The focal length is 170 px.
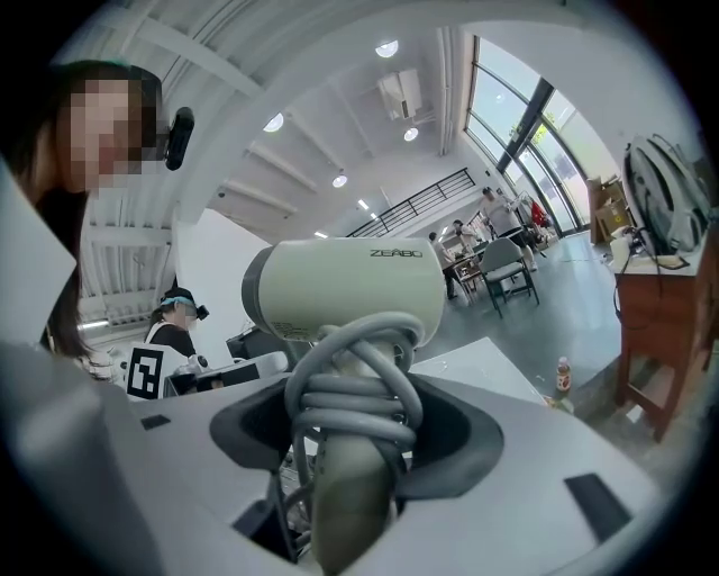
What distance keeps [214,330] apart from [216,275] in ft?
3.798

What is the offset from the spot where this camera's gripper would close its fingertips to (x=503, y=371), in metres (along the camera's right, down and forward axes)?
(0.411, 0.169, 0.242)

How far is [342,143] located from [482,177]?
15.197 ft

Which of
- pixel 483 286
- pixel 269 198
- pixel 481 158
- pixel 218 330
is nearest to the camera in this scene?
pixel 218 330

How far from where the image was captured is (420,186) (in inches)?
210.49

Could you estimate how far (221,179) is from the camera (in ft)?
3.511

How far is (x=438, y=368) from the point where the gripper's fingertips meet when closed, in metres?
0.571

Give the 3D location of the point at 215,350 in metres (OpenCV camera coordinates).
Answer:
(-1.172, 0.500, 1.129)

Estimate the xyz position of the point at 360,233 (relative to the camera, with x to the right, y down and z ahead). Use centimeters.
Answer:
(16.7, -230.0, 663.2)

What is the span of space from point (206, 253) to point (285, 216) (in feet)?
17.043

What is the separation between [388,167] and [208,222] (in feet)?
20.261

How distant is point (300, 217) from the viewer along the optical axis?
6707mm

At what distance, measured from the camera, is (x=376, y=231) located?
6.353m

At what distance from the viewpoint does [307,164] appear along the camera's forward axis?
478.5 centimetres

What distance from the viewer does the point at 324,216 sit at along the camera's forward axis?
6996 millimetres

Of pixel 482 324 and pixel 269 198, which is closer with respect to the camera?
pixel 482 324

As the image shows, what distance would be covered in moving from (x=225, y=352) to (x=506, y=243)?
2680 millimetres

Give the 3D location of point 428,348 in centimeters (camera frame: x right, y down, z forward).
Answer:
(83.9, 66.7, 181.4)

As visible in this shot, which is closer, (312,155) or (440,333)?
(440,333)

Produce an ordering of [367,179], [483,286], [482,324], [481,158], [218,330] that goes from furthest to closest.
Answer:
[367,179] > [481,158] > [483,286] > [482,324] > [218,330]

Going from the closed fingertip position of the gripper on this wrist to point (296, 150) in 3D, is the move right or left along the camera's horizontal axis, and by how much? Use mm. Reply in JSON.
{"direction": "left", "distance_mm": 1804}

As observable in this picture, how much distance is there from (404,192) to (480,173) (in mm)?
2675

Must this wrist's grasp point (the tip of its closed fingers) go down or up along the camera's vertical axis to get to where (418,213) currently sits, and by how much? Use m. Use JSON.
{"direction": "up", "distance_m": 2.781}

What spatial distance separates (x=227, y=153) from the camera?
0.928 metres

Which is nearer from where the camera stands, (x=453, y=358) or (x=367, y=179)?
(x=453, y=358)

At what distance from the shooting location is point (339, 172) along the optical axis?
552.0cm

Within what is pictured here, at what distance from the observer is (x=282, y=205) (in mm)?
5694
